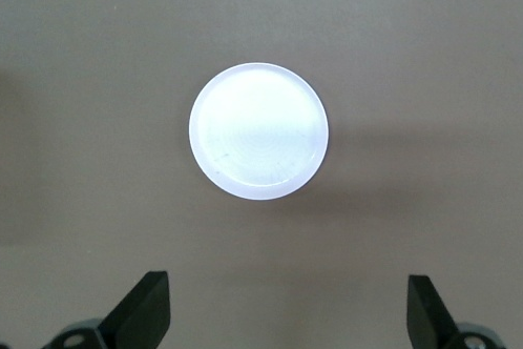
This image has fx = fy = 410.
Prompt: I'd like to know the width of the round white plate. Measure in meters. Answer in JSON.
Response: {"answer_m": 0.19}

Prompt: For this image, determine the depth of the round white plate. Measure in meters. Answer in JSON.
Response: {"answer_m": 0.55}

